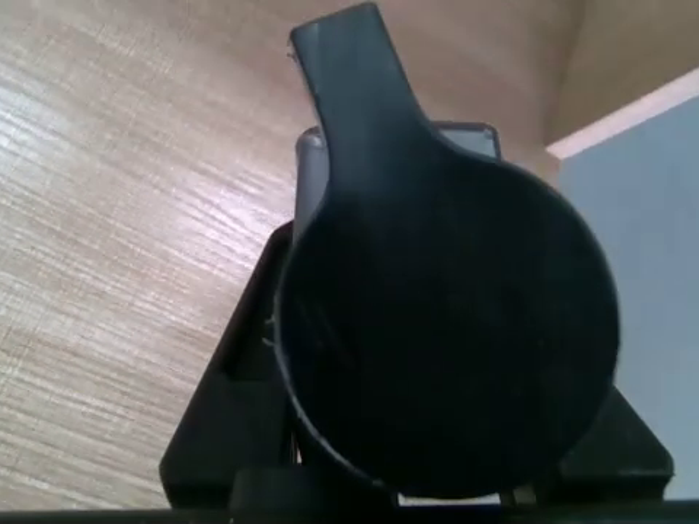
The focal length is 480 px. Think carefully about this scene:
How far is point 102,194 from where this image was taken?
0.675 ft

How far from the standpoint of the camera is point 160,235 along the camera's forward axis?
0.692 feet

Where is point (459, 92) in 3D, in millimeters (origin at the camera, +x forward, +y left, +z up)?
(277, -64, 99)

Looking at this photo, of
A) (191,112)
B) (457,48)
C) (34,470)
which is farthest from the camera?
(457,48)

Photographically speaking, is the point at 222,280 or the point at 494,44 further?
the point at 494,44

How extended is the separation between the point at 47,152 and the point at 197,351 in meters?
0.108

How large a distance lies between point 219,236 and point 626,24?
9.47 inches

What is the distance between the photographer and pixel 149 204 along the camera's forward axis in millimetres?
212

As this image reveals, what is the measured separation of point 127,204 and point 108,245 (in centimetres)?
2.0

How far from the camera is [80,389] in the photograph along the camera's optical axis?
0.625 ft

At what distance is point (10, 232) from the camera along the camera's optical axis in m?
0.191

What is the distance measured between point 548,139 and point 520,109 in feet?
0.080

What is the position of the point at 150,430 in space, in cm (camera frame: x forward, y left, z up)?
(19.7, 8.4, -7.1)

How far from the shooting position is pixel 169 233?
21.2 cm

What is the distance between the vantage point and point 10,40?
0.668 feet

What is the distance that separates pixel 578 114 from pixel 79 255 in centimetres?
25.8

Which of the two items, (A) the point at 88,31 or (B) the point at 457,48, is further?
(B) the point at 457,48

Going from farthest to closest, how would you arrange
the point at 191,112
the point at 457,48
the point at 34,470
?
the point at 457,48 > the point at 191,112 > the point at 34,470

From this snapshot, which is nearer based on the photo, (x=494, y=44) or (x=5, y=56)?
(x=5, y=56)

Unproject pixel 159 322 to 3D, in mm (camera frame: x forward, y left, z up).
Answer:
(205, 83, -26)

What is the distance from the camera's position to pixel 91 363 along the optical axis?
7.61 inches

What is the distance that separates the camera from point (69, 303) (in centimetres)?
19.4

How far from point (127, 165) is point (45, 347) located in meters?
0.085
